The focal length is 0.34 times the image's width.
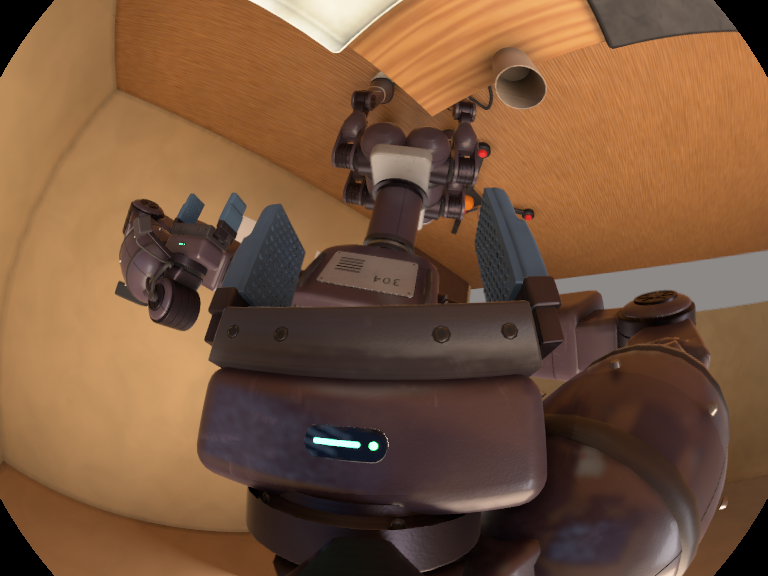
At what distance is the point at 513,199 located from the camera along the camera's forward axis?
1.538 metres

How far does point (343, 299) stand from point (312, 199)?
159.1 centimetres

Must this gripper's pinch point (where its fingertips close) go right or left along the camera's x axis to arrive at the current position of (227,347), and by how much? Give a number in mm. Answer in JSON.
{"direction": "left", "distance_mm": 46}

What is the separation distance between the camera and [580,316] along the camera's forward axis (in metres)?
0.259

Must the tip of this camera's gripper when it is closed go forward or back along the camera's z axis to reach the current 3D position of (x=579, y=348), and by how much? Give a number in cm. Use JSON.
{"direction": "forward", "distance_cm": 12.5}

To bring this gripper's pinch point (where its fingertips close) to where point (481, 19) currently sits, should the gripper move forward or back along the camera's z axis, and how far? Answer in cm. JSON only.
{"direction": "forward", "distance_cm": 8.0}

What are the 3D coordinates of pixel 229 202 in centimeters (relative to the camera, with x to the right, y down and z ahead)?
(-22.9, -12.7, 33.1)

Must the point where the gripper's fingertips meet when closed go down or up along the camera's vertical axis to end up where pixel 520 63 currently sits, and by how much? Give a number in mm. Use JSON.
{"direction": "up", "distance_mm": 238}

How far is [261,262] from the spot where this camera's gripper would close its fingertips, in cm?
6.1

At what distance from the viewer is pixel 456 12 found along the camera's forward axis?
0.678ft

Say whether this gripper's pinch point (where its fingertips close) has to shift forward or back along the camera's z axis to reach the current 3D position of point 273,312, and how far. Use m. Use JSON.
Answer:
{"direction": "back", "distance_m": 0.054}

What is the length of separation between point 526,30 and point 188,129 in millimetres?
1960

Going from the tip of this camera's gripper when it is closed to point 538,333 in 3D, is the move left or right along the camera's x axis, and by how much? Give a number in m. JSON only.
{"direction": "right", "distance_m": 0.046}

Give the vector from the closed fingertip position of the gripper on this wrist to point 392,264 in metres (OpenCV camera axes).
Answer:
(0.020, -0.020, 0.467)

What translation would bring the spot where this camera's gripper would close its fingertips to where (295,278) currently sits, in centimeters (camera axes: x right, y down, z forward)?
(-4.6, 2.8, 0.7)

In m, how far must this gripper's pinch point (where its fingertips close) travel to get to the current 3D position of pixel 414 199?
0.737

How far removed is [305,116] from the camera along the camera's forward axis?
3.990 feet

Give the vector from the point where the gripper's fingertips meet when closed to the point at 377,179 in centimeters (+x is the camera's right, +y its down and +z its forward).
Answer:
(-2.1, -32.5, 69.3)

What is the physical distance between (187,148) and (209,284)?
1.469 m

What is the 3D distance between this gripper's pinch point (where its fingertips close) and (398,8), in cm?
36.6
